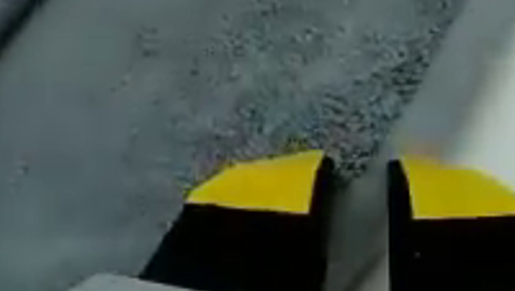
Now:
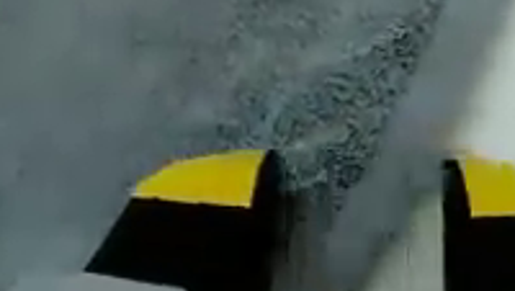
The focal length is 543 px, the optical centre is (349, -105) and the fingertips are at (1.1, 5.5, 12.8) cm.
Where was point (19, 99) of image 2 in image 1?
[25, 101]
